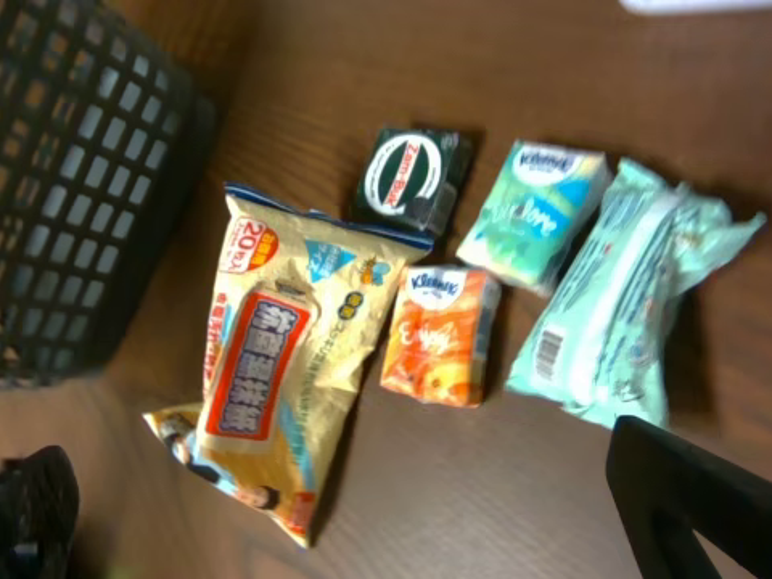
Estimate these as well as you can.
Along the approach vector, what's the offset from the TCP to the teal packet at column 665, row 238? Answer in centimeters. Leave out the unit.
14

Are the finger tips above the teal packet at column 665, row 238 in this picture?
no

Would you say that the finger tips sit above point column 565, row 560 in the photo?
yes

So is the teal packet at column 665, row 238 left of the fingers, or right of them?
right

